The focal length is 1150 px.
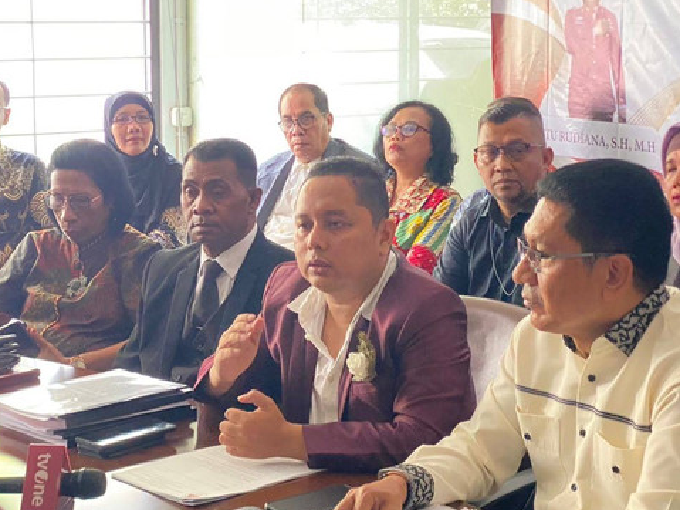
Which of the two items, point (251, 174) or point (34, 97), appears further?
point (34, 97)

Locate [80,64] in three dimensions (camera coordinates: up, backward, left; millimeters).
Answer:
(1030, -6271, 1406)

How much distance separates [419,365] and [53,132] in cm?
451

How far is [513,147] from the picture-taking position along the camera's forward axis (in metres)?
3.56

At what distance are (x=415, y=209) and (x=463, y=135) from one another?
533mm

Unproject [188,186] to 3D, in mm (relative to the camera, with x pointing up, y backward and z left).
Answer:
(177, -2994, 394)

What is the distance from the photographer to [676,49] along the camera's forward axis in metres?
3.56

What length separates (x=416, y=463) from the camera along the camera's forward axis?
190 centimetres

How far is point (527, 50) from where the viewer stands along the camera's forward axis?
4.24 meters

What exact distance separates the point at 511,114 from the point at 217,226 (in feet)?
3.76

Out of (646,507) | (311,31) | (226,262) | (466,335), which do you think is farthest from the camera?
(311,31)

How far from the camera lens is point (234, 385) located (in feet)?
7.76

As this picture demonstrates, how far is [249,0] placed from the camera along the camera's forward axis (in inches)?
238

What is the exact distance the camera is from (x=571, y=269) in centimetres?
181

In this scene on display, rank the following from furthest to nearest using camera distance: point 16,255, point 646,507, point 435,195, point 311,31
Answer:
point 311,31 > point 435,195 > point 16,255 > point 646,507

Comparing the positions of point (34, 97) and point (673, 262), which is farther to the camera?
point (34, 97)

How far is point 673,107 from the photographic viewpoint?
3576 millimetres

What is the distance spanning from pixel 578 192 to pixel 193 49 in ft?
16.2

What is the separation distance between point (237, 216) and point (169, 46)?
3.73m

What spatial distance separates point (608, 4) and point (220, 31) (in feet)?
9.52

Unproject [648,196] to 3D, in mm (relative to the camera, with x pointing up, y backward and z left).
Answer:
(91, -1787, -484)

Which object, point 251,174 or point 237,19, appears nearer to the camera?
point 251,174

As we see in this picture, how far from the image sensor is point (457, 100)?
184 inches
